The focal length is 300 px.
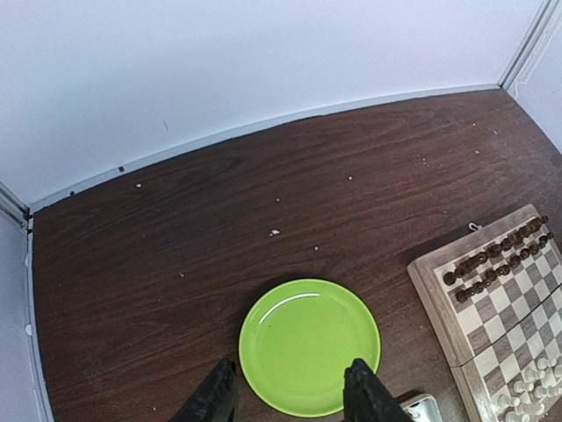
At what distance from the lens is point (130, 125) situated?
37.4 cm

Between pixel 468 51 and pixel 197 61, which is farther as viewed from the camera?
pixel 468 51

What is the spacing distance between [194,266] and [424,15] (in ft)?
1.77

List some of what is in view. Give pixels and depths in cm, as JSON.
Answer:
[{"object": "green plate", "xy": [308, 325], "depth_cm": 31.1}]

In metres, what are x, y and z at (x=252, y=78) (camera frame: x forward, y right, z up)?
(0.400, -0.053, 0.206)

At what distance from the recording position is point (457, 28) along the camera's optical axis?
437mm

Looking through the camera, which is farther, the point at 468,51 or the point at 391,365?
the point at 468,51

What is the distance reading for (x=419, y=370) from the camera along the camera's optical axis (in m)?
0.29

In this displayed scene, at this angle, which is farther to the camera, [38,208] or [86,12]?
[38,208]

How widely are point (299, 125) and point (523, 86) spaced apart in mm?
699

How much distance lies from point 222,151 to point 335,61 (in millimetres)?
231

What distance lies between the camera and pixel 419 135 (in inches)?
18.77

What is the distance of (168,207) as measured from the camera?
0.38 metres

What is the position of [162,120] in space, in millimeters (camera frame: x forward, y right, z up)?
(394, -186, 146)

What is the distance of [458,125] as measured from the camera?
506 millimetres

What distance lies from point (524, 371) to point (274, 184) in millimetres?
432

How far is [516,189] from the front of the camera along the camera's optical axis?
0.44m

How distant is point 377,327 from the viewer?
0.30m
